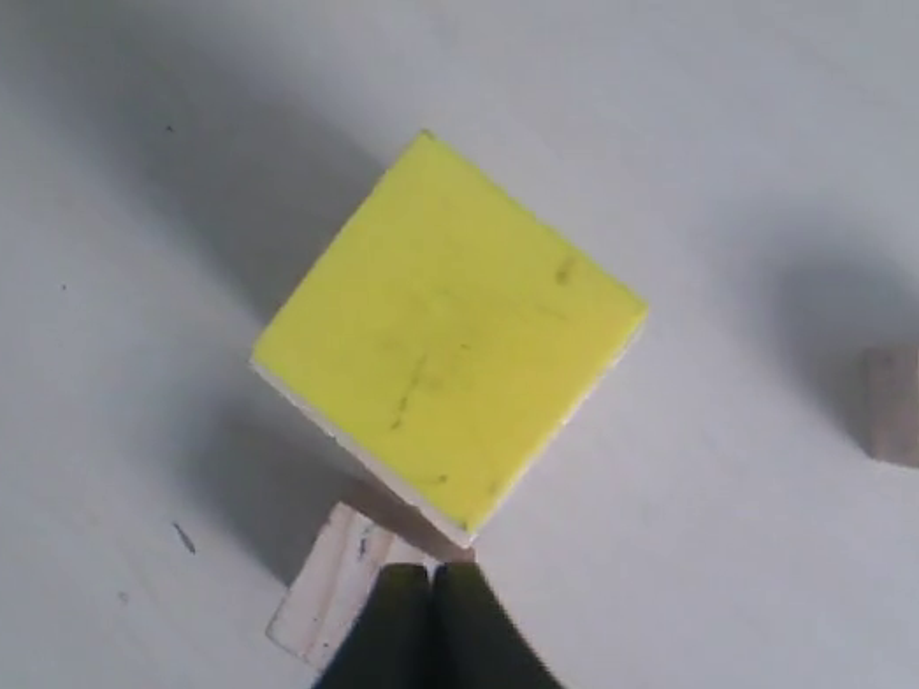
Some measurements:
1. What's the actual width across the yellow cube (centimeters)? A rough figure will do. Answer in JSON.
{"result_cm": 6}
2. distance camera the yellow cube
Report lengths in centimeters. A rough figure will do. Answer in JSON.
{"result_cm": 18}
